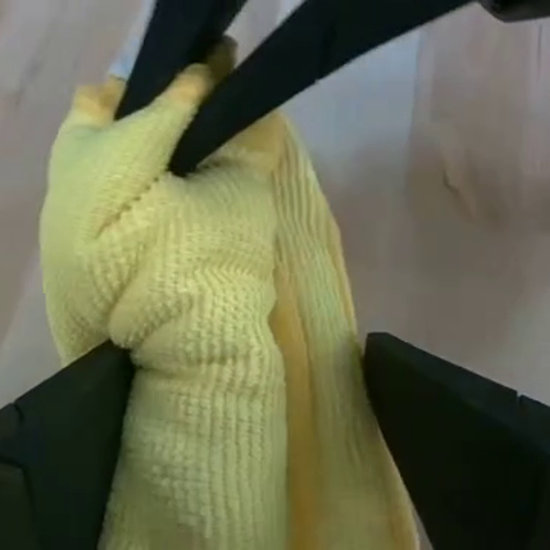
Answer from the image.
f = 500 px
What move do the gripper fingers need, in their own frame, to reach the bunched towel located at (185,306)?
A) left by 1.5 cm, down by 2.1 cm and back by 1.8 cm
B) left by 1.5 cm, up by 2.1 cm and back by 1.8 cm
Answer: B) left by 1.5 cm, up by 2.1 cm and back by 1.8 cm
